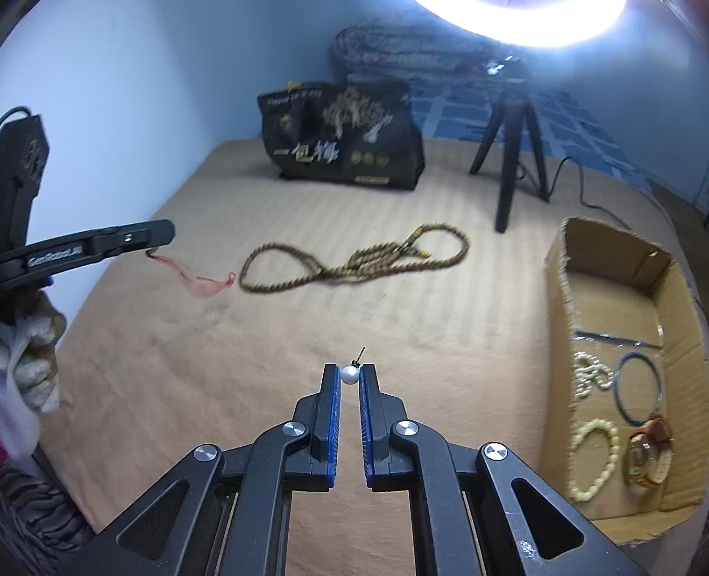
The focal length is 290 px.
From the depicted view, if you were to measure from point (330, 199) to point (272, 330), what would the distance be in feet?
0.667

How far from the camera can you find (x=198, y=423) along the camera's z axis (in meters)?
0.207

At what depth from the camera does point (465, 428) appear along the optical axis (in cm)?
17.7

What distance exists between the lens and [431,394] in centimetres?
19.8

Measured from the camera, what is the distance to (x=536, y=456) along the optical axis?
0.151 m

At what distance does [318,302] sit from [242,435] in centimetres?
13.8

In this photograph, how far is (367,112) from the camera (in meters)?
0.309

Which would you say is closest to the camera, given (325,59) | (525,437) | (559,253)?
(525,437)

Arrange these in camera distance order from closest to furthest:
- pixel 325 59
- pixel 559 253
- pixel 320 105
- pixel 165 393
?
pixel 559 253, pixel 165 393, pixel 320 105, pixel 325 59

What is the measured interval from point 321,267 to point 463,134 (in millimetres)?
441

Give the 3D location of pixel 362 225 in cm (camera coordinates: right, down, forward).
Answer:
(0.9, -7.3, 33.0)

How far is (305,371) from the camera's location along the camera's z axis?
0.226 meters

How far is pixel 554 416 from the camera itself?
0.148m

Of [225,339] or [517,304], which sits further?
[225,339]

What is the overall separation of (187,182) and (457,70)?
926 millimetres

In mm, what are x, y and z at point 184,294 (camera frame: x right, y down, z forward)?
(-208, 6, 308)

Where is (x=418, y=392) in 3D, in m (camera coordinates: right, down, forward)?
(0.048, 0.077, 0.201)

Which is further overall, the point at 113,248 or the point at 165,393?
the point at 165,393

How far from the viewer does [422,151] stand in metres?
0.363

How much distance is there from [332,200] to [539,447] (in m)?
0.360

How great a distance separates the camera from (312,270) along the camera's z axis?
0.296 m

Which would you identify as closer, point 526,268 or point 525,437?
point 525,437

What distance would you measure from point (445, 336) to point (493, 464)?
0.175 metres
